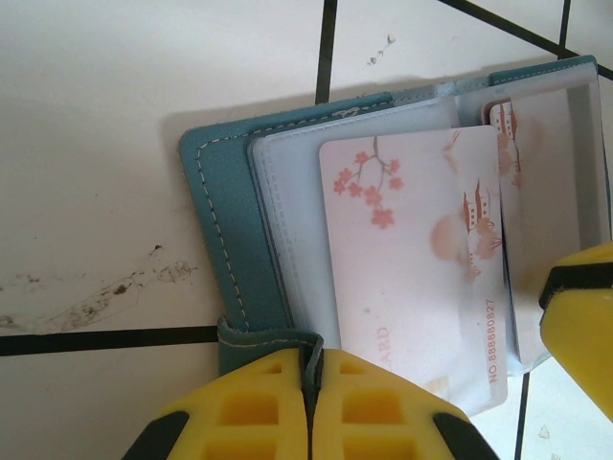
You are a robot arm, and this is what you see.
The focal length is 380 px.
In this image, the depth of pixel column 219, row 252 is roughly 3 inches.
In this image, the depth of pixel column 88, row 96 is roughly 3 inches.
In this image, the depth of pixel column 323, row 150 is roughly 4 inches.
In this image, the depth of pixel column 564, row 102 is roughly 5 inches.
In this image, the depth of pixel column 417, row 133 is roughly 4 inches.
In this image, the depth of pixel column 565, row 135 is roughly 5 inches.
